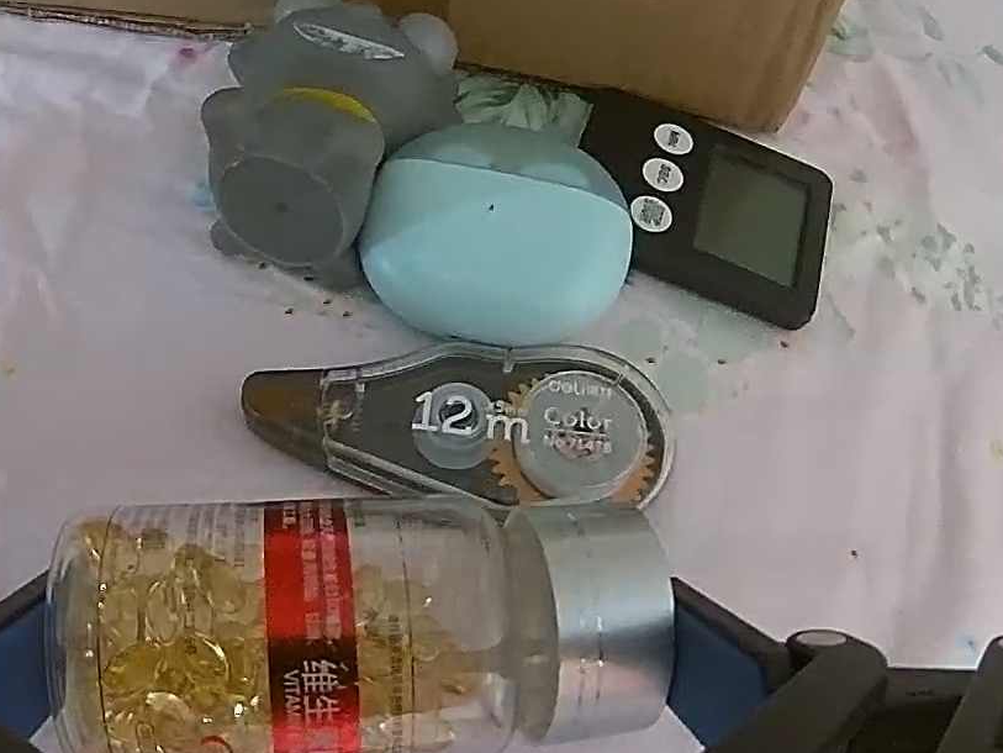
Input: So how far away from us is the black digital timer in this picture? (Unit: m) Tell me briefly.
Output: I'd estimate 0.213 m.
Input: How wide is the light blue round case, so I know how far to open the claw? (Unit: m) Tell me briefly.
Output: I'd say 0.056 m.
Input: Estimate depth: the grey plush toy. (Unit: m) Tell me briefly.
Output: Approximately 0.193 m.
Input: What's the depth to the light blue round case? (Unit: m) Tell me briefly.
Output: I'd say 0.186 m.
